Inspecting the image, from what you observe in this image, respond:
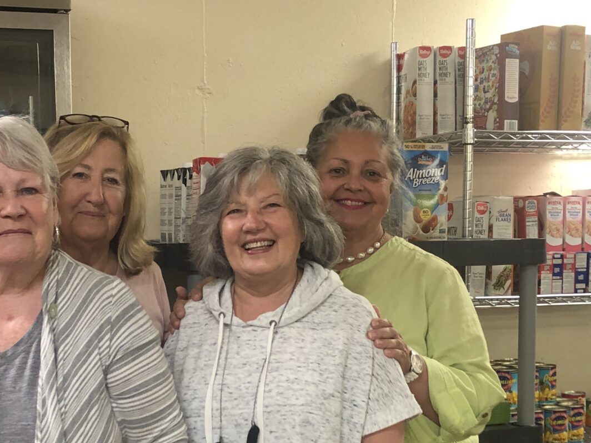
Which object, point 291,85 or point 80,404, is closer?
point 80,404

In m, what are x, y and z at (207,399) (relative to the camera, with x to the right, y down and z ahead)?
(-0.15, 0.30, 1.73)

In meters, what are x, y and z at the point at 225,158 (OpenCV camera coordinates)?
(-0.13, -0.11, 1.90)

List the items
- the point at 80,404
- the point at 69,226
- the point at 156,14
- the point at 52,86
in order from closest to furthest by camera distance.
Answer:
the point at 80,404
the point at 69,226
the point at 52,86
the point at 156,14

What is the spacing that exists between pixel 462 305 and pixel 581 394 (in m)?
1.63

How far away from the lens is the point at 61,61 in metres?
2.67

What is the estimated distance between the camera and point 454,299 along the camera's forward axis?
2074 millimetres

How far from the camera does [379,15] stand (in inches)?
140

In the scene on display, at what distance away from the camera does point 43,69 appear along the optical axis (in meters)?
2.72

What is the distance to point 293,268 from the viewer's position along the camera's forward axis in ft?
6.05

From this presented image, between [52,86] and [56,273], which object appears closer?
[56,273]

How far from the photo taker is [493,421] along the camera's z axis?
2615 mm

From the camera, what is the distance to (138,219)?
2.16 meters

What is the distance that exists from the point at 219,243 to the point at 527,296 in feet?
3.18

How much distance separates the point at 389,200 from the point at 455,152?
138 cm

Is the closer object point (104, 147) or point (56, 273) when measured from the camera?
point (56, 273)

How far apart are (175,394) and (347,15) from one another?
6.83ft

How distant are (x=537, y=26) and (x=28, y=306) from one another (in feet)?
7.42

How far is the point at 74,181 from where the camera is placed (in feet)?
6.73

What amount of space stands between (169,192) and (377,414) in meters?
1.30

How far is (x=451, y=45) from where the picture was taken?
11.8 feet

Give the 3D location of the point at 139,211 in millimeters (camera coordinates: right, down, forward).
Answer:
(-328, -22, 2170)

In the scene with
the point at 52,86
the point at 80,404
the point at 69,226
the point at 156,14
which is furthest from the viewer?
the point at 156,14
